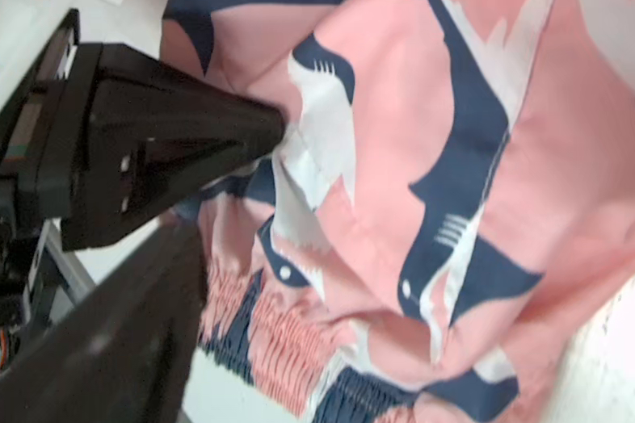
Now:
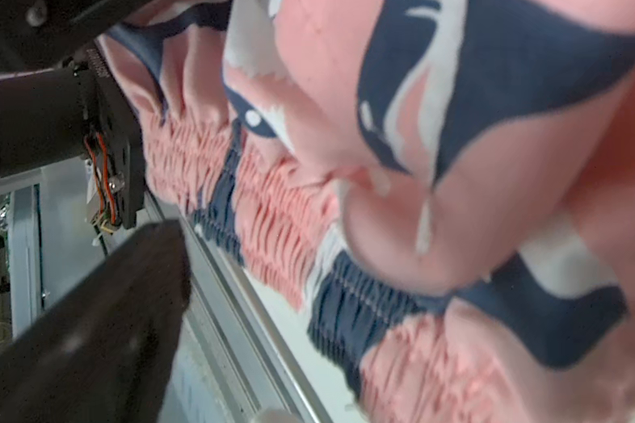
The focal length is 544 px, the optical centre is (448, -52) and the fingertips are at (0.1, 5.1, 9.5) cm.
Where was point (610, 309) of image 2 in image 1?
[511, 391]
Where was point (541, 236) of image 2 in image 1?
[487, 353]
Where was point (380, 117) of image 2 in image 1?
[418, 291]
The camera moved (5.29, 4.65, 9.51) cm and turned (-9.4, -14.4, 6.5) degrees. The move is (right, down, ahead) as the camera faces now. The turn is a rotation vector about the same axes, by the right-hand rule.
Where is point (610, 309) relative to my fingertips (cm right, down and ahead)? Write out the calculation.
In image 1: (511, 391)
Lens distortion: small
Corrected for the turn = (511, 391) rotated by (9.4, 14.4, -6.5) degrees = (686, 267)
Shift in x = 686 − 610 = 76 px
Pixels from centre = 686 − 448 = 238 px
Depth = (focal length × move right − pixels from centre × move ahead) ÷ shift = (544 × 5.29 − 238 × 9.51) ÷ 76 = (2877.76 − 2263.38) ÷ 76 = 614.38 ÷ 76 = 8.1 cm
Right of the camera ≈ 2.4 cm
Down from the camera ≈ 5.1 cm
From the fingertips = (right, down, depth) − fingertips = (2.4, 5.1, 8.1) − (0.1, 5.1, 9.5) = (2.3, 0.0, -1.4) cm
Is that point where the fingertips would close? maybe
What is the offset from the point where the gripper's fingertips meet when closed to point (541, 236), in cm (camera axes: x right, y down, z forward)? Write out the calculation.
In image 1: (487, 353)
Lens distortion: small
Corrected for the turn = (487, 353) rotated by (9.4, 14.4, -6.5) degrees = (659, 233)
Shift in x = 659 − 541 = 118 px
Pixels from centre = 659 − 448 = 211 px
Depth = (focal length × move right − pixels from centre × move ahead) ÷ shift = (544 × 5.29 − 211 × 9.51) ÷ 118 = (2877.76 − 2006.61) ÷ 118 = 871.15 ÷ 118 = 7.4 cm
Right of the camera ≈ 1.3 cm
Down from the camera ≈ 3.6 cm
From the fingertips = (right, down, depth) − fingertips = (1.3, 3.6, 7.4) − (0.1, 5.1, 9.5) = (1.2, -1.5, -2.1) cm
Is that point where the fingertips would close? no
